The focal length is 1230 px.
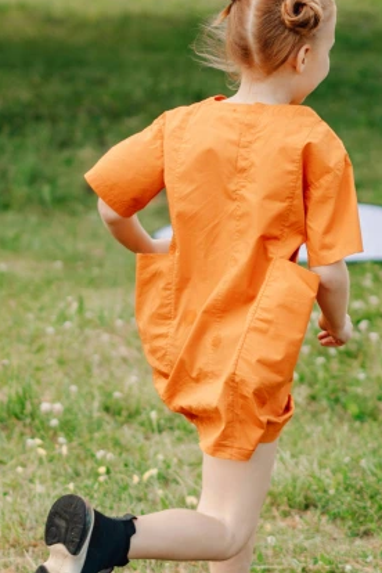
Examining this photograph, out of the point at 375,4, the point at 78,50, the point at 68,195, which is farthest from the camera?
the point at 375,4

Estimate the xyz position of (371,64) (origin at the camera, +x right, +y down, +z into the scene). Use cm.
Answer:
(195, -241, 1330)

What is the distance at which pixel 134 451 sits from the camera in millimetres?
4599

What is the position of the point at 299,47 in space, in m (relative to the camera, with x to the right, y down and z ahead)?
(0.27, -0.59, 3.01)

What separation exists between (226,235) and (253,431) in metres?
0.49

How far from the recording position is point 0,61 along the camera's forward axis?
12639 millimetres

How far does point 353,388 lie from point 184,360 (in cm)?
220

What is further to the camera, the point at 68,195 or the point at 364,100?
the point at 364,100

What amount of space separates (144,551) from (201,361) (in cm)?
49

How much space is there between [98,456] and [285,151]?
1.86 metres

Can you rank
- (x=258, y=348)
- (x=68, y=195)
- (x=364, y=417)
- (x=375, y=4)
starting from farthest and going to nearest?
(x=375, y=4) → (x=68, y=195) → (x=364, y=417) → (x=258, y=348)

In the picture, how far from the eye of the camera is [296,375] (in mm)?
5376

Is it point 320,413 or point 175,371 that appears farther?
point 320,413

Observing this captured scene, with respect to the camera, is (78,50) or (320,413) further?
(78,50)

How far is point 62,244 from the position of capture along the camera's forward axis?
24.2 feet

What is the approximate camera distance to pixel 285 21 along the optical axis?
2.93 metres

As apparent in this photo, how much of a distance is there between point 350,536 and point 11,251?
3676mm

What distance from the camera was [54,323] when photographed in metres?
5.96

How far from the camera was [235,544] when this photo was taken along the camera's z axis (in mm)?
3120

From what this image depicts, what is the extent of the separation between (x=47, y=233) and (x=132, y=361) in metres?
2.25

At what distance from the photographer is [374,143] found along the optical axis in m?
9.83

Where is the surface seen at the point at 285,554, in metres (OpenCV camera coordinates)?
(0.30, 0.85, 3.95)

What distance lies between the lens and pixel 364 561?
12.8 ft
